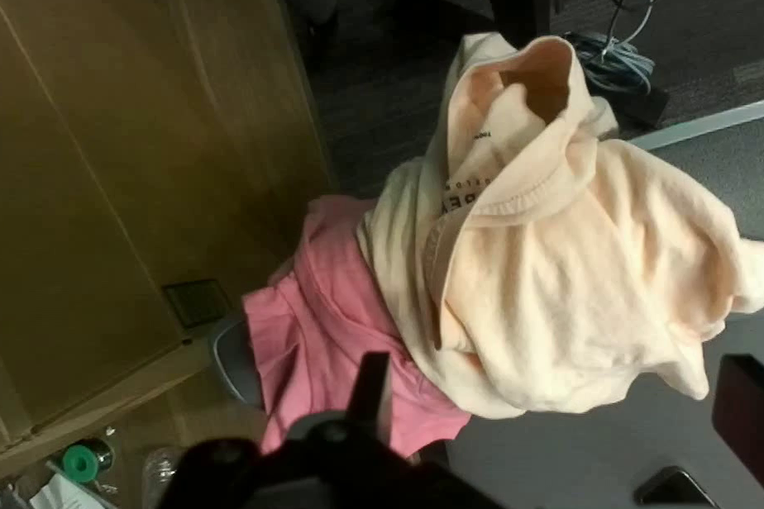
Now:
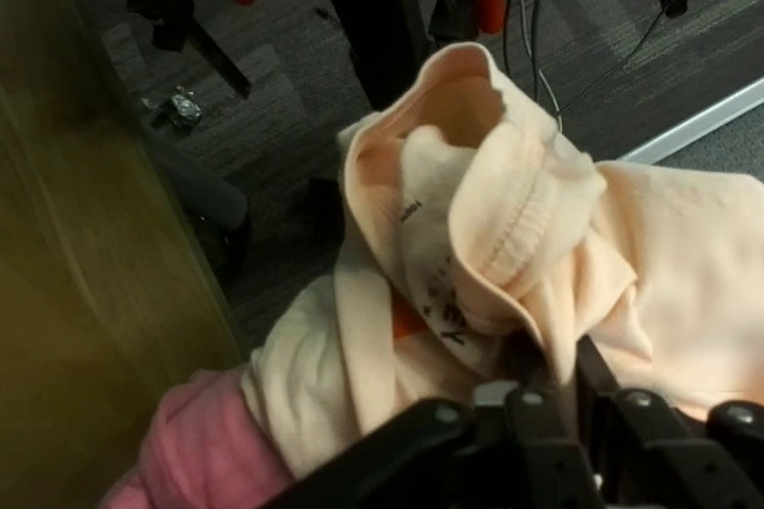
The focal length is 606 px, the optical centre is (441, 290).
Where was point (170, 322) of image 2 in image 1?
[273, 128]
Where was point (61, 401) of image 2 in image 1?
[196, 182]
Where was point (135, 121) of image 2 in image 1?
out of view
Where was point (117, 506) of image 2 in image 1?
[281, 287]
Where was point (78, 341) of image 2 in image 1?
[203, 131]
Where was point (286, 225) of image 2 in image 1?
[370, 28]
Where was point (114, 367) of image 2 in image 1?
[227, 156]
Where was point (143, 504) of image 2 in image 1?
[296, 289]
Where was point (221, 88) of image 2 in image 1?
out of view
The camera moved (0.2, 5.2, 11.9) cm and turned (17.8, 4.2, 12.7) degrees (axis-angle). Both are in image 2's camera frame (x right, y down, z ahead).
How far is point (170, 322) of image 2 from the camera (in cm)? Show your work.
In image 1: (273, 128)
Lens distortion: small
With the camera's turn undone = (273, 128) rotated by (-17.8, -4.2, -12.7) degrees = (218, 363)
Parallax in x = 218 - 170 = 48 px
Pixels from centre = 218 - 441 = -223 px
Depth = (focal length * move right - pixels from centre * move ahead) / parallax = (606 * 0.2 - (-223) * 11.9) / 48 = (121.2 - (-2653.7)) / 48 = 2774.9 / 48 = 57.8 cm
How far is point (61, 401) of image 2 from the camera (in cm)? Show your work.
In image 1: (196, 182)
Lens distortion: small
With the camera's turn undone = (196, 182) rotated by (-17.8, -4.2, -12.7) degrees = (143, 434)
Parallax in x = 143 - 61 = 82 px
Pixels from centre = 143 - 441 = -298 px
Depth = (focal length * move right - pixels from centre * move ahead) / parallax = (606 * 0.2 - (-298) * 11.9) / 82 = (121.2 - (-3546.2)) / 82 = 3667.4 / 82 = 44.7 cm
